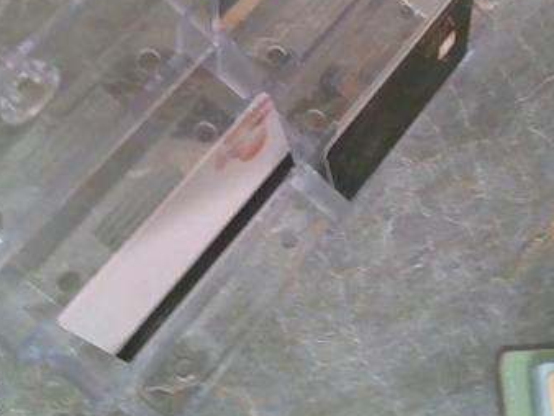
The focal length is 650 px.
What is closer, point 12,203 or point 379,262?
point 12,203

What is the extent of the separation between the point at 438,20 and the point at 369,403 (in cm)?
14.7

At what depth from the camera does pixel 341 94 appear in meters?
0.269

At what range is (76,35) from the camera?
0.816 feet

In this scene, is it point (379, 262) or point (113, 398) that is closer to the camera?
point (113, 398)

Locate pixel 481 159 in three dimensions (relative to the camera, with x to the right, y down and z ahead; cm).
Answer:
(8.9, -2.1, 27.8)

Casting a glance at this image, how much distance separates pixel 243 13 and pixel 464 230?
13.9cm

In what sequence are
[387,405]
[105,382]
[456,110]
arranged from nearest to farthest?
[105,382]
[387,405]
[456,110]

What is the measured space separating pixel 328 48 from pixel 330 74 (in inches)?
0.46

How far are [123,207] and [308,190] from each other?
0.071m

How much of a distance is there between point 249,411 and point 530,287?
0.128 meters

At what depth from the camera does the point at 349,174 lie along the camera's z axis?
243 mm

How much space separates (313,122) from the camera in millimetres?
265

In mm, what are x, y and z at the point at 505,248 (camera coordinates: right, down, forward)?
(98, 17, 275)

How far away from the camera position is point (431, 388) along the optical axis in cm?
26.2

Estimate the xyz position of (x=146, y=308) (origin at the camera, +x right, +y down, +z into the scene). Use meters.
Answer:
(-0.040, 0.030, 0.202)

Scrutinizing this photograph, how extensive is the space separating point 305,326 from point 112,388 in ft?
0.242

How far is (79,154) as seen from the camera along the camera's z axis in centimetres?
24.5

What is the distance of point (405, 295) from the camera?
0.866ft

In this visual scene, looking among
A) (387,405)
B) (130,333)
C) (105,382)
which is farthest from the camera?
(387,405)

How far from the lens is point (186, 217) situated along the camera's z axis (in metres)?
0.191

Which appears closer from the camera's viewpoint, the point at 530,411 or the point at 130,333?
the point at 130,333

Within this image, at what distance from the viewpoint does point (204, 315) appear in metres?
0.246
